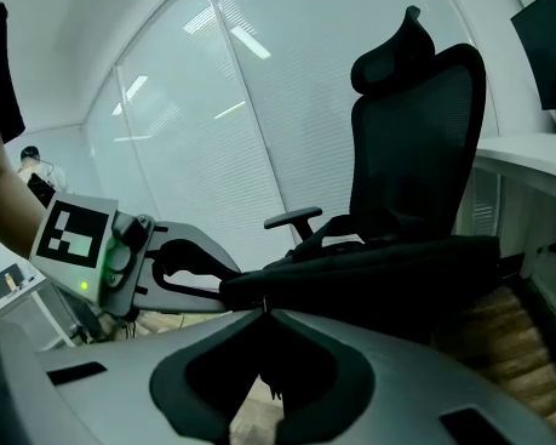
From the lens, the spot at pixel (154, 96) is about 41.8 in away.
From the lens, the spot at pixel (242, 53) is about 30.8 in away.
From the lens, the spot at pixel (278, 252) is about 47.1 in away.
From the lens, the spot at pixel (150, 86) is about 40.9 in away.
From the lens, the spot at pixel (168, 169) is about 49.7 in away.
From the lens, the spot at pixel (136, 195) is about 61.2 in away.
